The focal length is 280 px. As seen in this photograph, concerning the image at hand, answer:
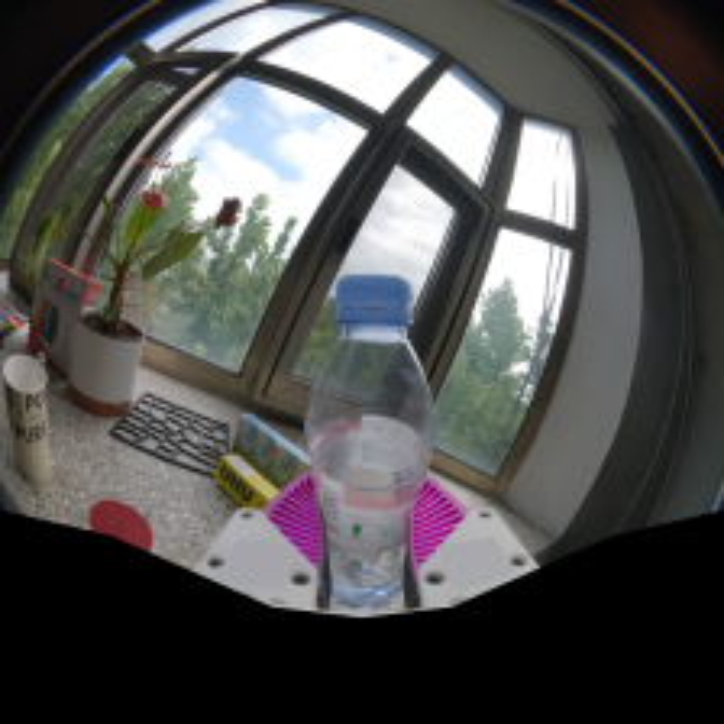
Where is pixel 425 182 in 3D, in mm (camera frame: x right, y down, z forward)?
(246, -702, 933)

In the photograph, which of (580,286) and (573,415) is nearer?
(573,415)

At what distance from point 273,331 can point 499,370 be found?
845 millimetres

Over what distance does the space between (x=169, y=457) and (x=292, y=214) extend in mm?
754

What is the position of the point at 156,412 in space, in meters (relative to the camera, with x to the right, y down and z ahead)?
(-0.439, 0.109, 0.477)

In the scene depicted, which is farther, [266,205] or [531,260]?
[531,260]

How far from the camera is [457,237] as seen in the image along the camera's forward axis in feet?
3.433

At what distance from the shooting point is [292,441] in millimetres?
735

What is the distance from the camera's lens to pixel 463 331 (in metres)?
1.089

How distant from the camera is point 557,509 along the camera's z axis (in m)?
0.676

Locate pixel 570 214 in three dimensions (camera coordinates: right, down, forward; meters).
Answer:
(0.990, -0.695, 0.915)

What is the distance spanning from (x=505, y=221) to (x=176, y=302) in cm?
136.8

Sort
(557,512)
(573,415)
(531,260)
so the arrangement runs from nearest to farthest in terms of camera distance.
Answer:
1. (557,512)
2. (573,415)
3. (531,260)

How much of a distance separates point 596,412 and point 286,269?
112.8cm

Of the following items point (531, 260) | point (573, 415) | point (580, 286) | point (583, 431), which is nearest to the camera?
point (583, 431)

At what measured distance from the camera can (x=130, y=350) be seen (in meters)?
0.366

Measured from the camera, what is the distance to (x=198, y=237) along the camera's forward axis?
0.443 m

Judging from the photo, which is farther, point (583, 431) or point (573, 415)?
point (573, 415)

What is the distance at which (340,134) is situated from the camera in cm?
76.3

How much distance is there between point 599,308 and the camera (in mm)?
777

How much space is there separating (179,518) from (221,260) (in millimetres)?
710

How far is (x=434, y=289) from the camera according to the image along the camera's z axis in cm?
105.1

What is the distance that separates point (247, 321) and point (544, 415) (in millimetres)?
1079
